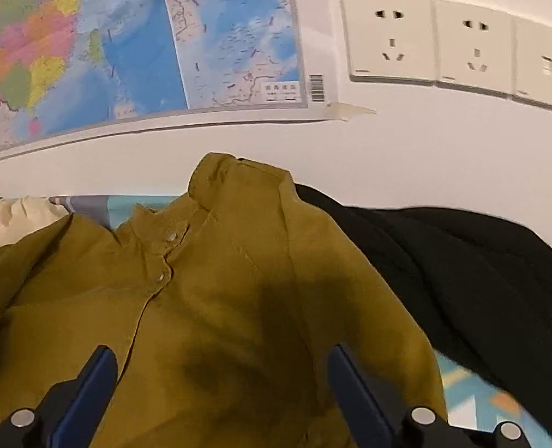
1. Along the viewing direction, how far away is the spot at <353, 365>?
0.096 metres.
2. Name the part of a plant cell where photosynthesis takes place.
The chloroplast.
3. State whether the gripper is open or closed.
It is open.
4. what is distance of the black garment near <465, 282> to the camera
0.262 metres.
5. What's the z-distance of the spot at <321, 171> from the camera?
0.350 metres.
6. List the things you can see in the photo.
There is a mustard-brown garment, a black cloth item, a map, wall sockets, some patterned fabric and a dark gripper.
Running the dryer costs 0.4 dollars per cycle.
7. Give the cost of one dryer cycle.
One dryer cycle costs 0.4 dollars.
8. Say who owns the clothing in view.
Can't tell from the photo.
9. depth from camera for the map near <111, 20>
0.316 metres.
